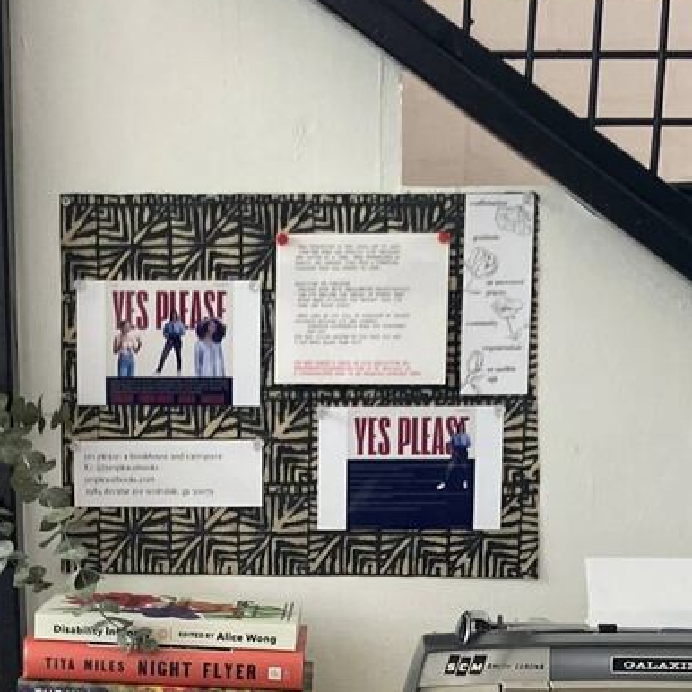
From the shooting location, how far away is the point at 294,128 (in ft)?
4.76

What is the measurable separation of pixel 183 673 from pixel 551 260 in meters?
0.62

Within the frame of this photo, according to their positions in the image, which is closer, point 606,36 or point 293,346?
point 293,346

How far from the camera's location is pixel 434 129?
74.8 inches

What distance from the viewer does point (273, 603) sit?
1.47 meters

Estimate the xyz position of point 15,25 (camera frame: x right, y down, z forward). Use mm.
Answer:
(-379, -367, 1464)

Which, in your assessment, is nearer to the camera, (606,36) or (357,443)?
(357,443)

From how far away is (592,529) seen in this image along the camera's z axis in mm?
1475

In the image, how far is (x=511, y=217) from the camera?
1440 millimetres

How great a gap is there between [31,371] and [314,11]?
0.54 meters

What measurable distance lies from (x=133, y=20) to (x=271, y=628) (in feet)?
2.31

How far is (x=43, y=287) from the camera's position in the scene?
4.89ft

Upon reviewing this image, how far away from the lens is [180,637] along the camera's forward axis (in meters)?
1.35

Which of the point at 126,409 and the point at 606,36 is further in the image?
the point at 606,36

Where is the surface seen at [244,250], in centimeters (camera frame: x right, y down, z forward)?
(-12, -11, 147)

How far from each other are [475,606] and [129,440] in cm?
46

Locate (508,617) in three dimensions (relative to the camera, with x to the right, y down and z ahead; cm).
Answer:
(20, 33, 150)

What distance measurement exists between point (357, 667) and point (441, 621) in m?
0.12

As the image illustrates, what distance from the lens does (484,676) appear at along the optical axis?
4.05 feet

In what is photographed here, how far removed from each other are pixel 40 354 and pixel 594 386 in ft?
2.15

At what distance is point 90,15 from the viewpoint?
1.46 meters
